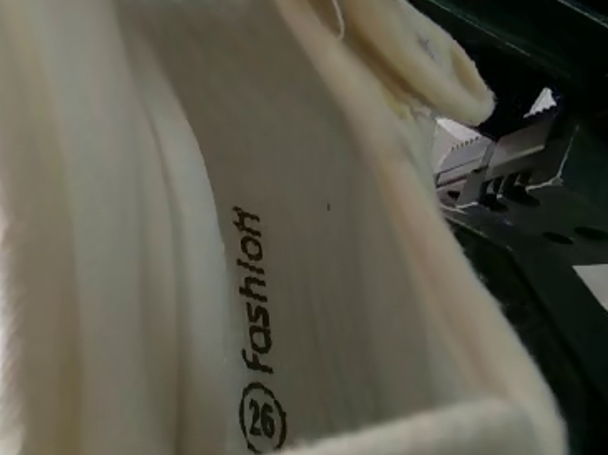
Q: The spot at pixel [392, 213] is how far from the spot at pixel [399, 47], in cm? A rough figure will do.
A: about 2 cm
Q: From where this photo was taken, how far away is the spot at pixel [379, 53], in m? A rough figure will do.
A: about 0.07 m
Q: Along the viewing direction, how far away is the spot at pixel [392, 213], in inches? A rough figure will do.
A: about 3 in
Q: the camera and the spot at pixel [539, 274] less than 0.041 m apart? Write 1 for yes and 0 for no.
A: 0
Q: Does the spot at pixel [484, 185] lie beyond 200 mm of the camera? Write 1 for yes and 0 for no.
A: 0
